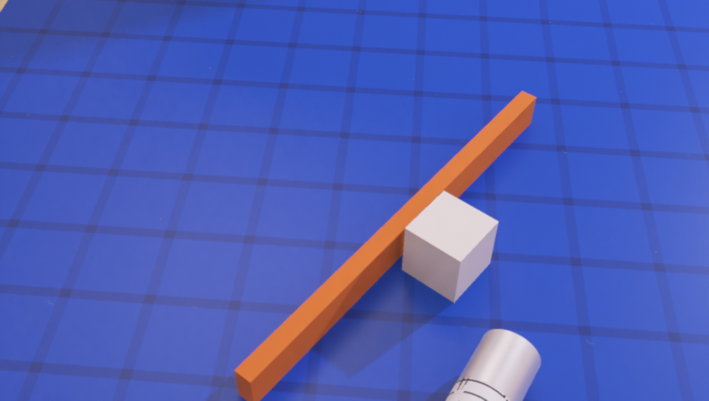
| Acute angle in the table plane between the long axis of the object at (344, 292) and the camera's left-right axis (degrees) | 51 degrees |
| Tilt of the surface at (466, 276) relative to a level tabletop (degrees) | 90 degrees |
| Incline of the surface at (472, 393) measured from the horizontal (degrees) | 16 degrees |
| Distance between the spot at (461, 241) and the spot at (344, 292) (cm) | 7.1 centimetres |
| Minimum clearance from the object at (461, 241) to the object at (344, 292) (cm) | 0.7 centimetres |
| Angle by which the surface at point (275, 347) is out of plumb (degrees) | 90 degrees |
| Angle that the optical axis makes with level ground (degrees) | 47 degrees |
